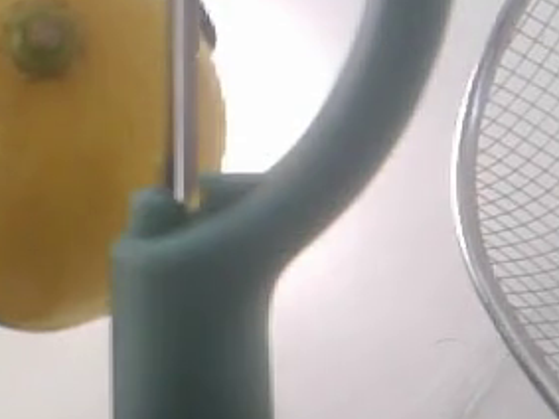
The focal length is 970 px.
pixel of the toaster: not in the image
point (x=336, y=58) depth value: 49.8 cm
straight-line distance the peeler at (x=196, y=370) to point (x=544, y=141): 29.3 cm
